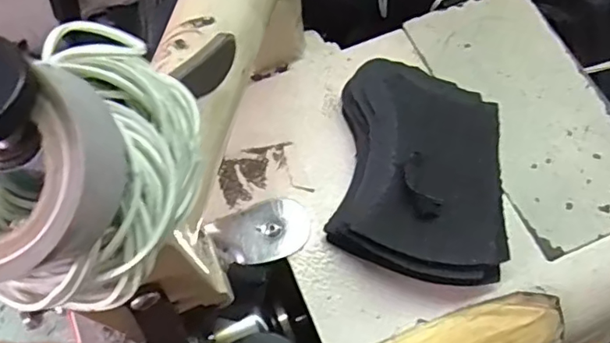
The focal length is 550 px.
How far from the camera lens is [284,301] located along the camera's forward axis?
0.327 metres

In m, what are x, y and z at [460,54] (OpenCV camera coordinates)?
(0.102, -0.076, 0.358)

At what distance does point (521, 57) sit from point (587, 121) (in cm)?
5.8

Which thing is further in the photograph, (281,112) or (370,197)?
(281,112)

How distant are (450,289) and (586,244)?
8.2 cm

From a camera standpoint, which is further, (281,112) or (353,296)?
(281,112)

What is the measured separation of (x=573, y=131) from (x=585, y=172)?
0.027m

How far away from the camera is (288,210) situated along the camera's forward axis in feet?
1.044

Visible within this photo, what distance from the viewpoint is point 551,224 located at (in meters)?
0.309

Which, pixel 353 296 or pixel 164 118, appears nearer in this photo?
pixel 164 118

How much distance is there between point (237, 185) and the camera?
32.5 cm

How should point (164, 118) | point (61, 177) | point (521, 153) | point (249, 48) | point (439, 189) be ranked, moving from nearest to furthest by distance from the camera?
point (61, 177) → point (164, 118) → point (249, 48) → point (439, 189) → point (521, 153)

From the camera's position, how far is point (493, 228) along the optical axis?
28.2 cm

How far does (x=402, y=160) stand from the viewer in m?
0.299

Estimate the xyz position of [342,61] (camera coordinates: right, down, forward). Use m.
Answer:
(0.025, -0.072, 0.358)

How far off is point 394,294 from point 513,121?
132 mm

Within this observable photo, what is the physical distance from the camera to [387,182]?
0.974ft

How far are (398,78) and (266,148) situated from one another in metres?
0.089

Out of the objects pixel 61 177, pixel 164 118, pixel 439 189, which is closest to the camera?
pixel 61 177

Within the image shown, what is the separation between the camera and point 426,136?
0.999ft

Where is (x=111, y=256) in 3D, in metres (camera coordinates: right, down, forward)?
(-0.047, 0.021, 0.133)

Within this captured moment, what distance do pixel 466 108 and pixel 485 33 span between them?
79mm

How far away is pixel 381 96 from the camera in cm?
31.7
